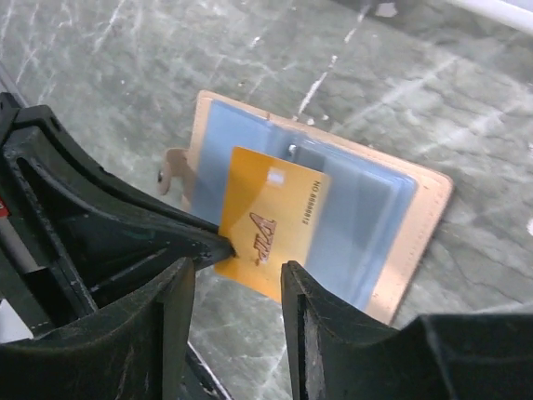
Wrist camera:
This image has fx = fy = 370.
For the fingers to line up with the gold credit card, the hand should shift 0.6 inches to the right.
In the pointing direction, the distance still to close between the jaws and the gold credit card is 2.0 inches.
